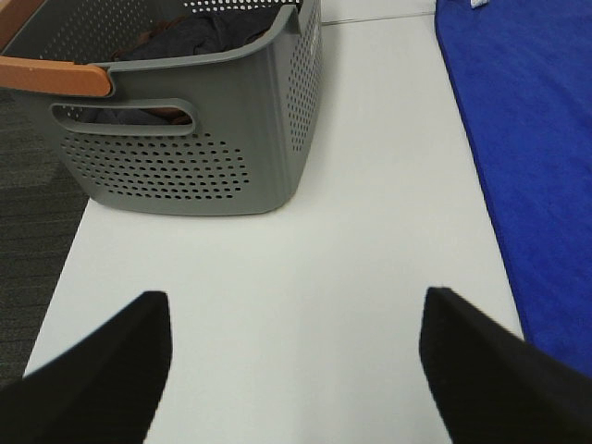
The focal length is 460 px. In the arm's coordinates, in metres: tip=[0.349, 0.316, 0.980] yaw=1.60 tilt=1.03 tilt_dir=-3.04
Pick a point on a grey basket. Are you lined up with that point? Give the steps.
Grey basket: pixel (203, 139)
Where the gripper would land if lowered vertically: below the image
Offset right in the image ≈ -0.087 m
Offset up in the image ≈ 0.223 m
Image right, in the arm's axes = (cos(yaw), sin(yaw)) = (cos(1.60), sin(1.60)) = (-0.029, 1.000)
Image up, in the arm's axes = (-sin(yaw), cos(yaw)) = (-1.000, -0.029)
Move = offset right × image right + offset up × image up = -0.087 × (-0.029, 1.000) + 0.223 × (-1.000, -0.029) = (-0.220, -0.093) m
Target = tip + move = (0.349, 0.316) + (-0.220, -0.093) = (0.129, 0.223) m
Length of the move = √((-0.220)² + (-0.093)²) = 0.239 m
Lined up (within 0.02 m)? 0.239 ≥ 0.02, so no
